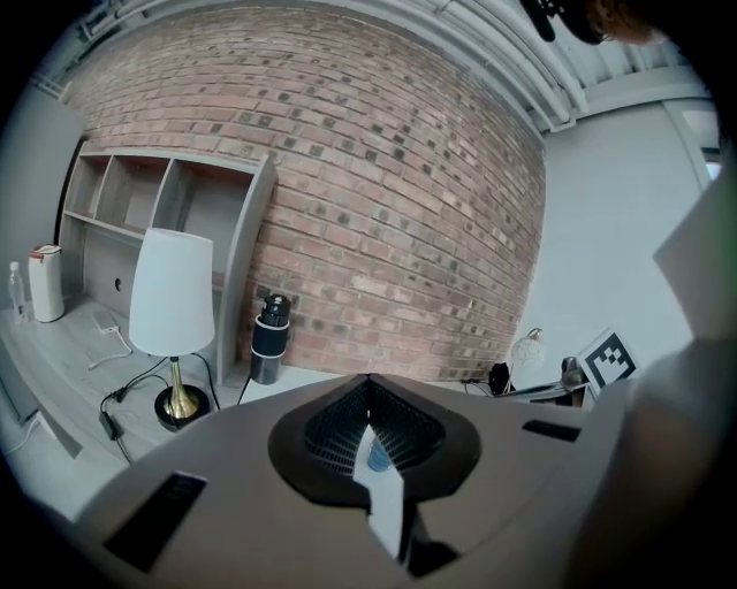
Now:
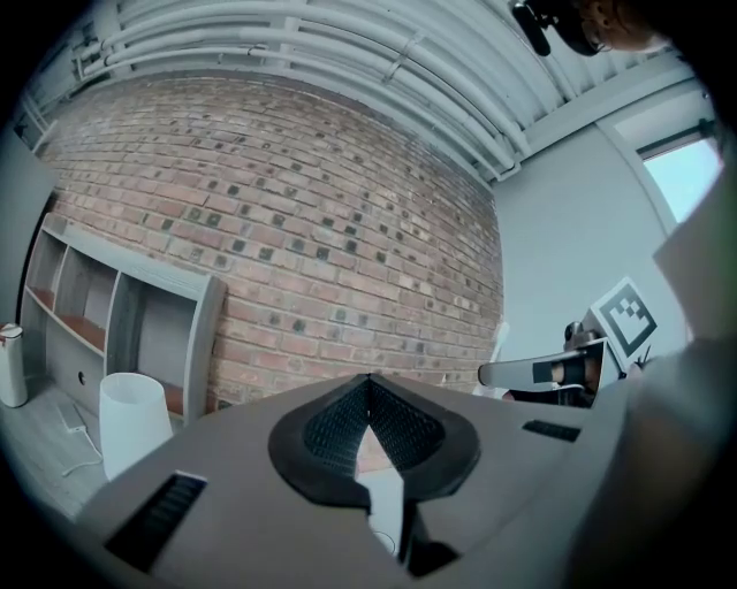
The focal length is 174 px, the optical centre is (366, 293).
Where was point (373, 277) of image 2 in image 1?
[418, 186]
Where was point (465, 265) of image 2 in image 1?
[508, 201]
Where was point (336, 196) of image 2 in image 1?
[386, 107]
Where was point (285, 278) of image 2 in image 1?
[333, 174]
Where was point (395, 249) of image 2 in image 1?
[441, 165]
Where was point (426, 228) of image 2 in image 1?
[473, 154]
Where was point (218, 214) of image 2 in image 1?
[269, 116]
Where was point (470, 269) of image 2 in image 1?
[512, 207]
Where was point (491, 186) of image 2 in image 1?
[543, 137]
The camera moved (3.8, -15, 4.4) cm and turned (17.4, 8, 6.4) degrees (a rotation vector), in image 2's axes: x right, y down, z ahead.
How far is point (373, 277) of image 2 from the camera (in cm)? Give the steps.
Match in image 1: (418, 186)
Lens distortion: too large to triangulate
Depth ≈ 60.0 cm
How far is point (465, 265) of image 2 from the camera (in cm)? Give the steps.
Match in image 1: (508, 201)
Lens distortion: too large to triangulate
Depth ≈ 83.4 cm
